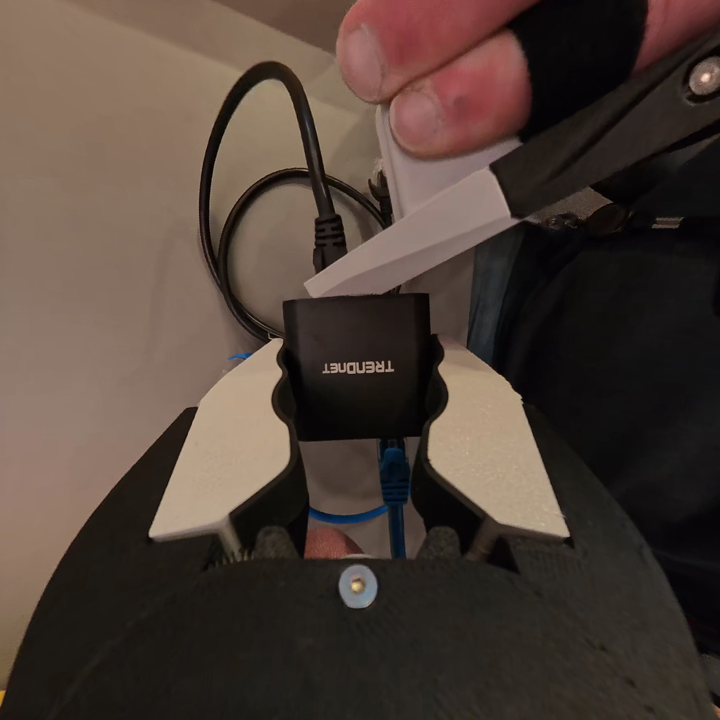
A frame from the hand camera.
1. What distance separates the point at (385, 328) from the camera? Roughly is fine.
around 11 cm
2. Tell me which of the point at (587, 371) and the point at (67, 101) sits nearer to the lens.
the point at (67, 101)
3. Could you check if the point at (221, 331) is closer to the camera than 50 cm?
yes
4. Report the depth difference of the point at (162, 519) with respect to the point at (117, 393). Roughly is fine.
around -15 cm
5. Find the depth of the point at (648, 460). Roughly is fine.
around 22 cm
